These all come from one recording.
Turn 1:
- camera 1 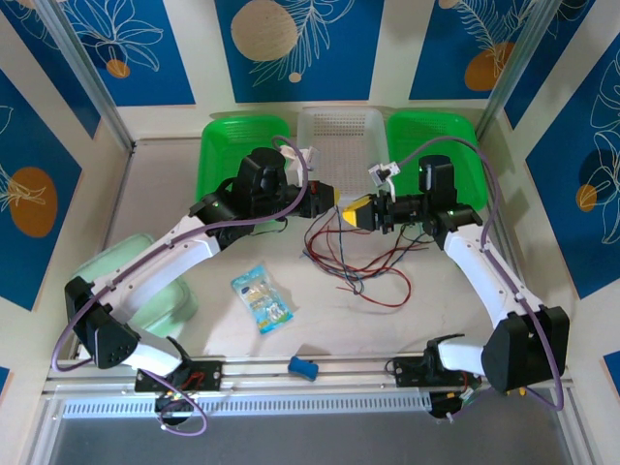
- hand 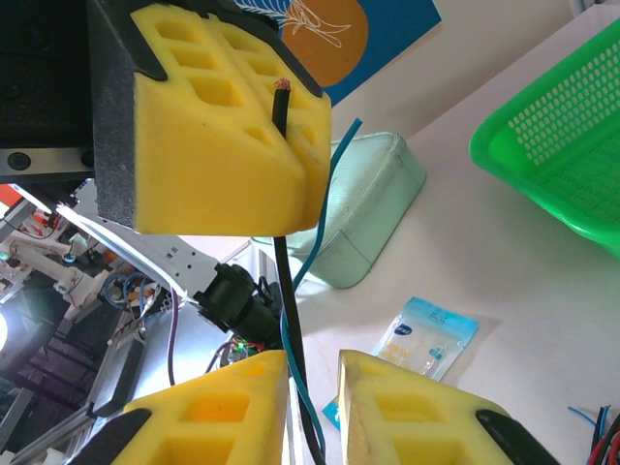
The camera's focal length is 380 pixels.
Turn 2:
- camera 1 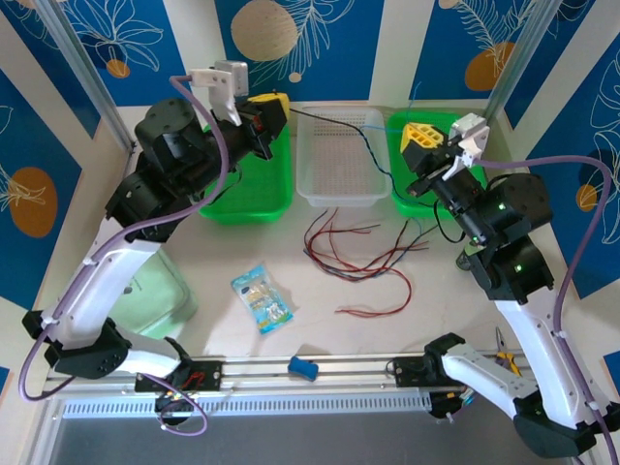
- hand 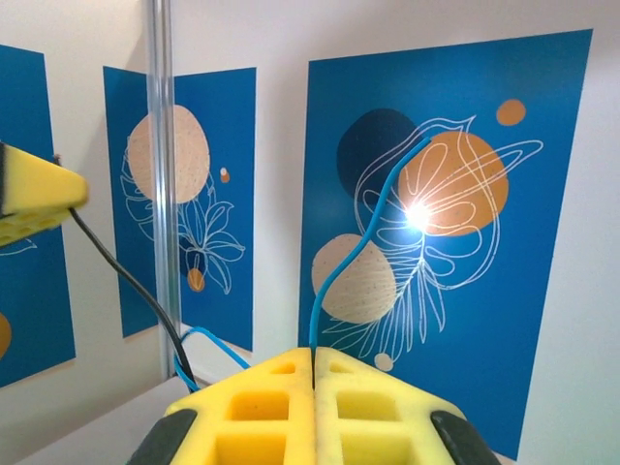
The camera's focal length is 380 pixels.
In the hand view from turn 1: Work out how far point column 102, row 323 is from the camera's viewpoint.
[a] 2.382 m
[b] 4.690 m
a
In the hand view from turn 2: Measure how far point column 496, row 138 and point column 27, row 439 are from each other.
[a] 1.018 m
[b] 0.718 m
a
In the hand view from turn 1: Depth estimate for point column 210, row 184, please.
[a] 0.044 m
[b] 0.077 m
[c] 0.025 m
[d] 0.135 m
b
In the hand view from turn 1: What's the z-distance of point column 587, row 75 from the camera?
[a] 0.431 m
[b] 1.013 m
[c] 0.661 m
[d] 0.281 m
a
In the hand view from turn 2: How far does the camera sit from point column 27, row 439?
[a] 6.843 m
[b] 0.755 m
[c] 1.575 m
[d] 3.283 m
b
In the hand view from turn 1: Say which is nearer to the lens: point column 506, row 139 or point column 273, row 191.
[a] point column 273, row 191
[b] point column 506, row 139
a
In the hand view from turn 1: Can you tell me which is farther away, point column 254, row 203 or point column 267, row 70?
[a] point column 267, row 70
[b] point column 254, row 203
a
